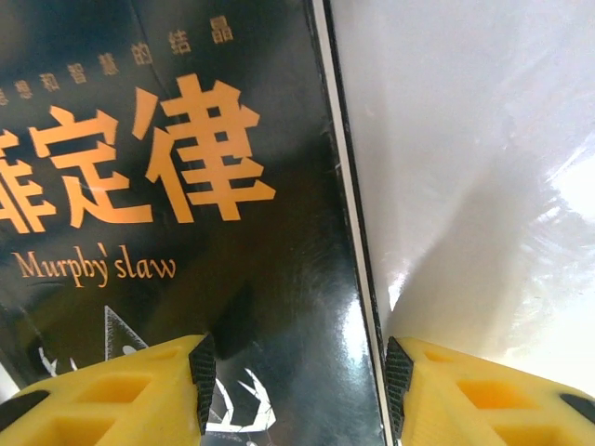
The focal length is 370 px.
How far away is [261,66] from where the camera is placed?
0.211 ft

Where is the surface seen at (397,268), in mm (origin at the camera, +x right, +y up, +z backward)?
(24, -11, -85)

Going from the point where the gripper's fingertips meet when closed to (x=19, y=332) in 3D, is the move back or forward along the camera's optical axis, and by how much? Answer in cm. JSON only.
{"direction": "forward", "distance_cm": 3.2}

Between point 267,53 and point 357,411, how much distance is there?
0.292 ft

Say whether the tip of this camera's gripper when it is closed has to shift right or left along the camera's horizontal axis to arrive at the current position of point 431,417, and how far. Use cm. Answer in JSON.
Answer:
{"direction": "right", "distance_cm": 2.3}

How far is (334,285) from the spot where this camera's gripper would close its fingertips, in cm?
2.5

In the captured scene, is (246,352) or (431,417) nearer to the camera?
(431,417)

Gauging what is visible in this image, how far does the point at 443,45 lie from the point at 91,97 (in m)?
0.070

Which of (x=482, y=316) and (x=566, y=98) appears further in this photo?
(x=482, y=316)

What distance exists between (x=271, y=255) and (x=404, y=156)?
0.035 meters

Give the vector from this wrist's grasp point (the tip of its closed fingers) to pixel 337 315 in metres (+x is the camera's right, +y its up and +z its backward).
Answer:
(0.008, 0.013, 0.010)

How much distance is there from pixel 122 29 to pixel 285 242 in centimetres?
5.2

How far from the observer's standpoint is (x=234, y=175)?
0.075m

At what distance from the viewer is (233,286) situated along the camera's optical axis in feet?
0.288

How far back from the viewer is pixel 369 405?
0.094 metres

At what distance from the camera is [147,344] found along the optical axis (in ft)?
0.348

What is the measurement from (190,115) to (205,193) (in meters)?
0.017

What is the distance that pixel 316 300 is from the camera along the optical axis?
0.083 m

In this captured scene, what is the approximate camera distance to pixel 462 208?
7.5 centimetres

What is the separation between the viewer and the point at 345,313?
83 millimetres

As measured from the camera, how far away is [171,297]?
0.095 m

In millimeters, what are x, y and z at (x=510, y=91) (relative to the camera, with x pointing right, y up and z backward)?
(38, 23, -63)

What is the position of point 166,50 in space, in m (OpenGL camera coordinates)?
(-0.024, 0.032, -0.067)

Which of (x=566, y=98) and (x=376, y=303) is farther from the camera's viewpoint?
(x=376, y=303)

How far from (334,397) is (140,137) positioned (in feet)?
0.261
